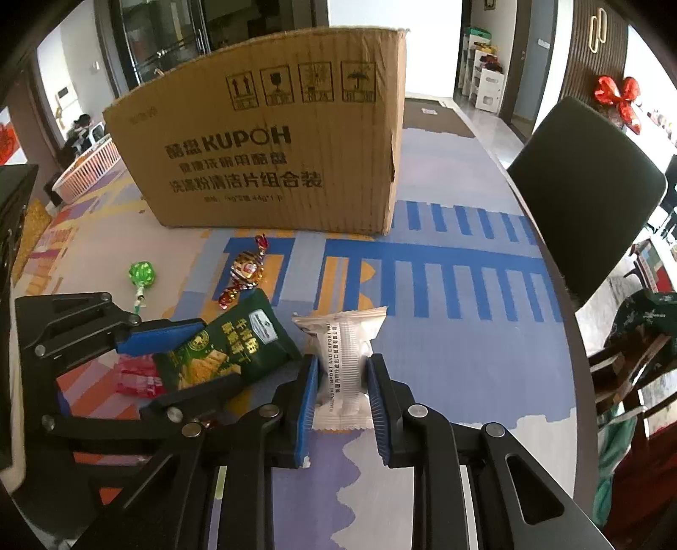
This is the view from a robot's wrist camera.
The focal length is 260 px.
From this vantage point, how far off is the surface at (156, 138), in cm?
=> 13.0 centimeters
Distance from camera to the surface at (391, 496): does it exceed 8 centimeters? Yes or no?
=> yes
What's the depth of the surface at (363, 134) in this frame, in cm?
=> 12.5 centimeters
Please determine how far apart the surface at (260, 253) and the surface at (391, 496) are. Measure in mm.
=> 182 millimeters
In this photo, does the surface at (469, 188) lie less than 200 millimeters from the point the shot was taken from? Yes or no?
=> no
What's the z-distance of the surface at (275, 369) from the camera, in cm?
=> 13.9 centimeters
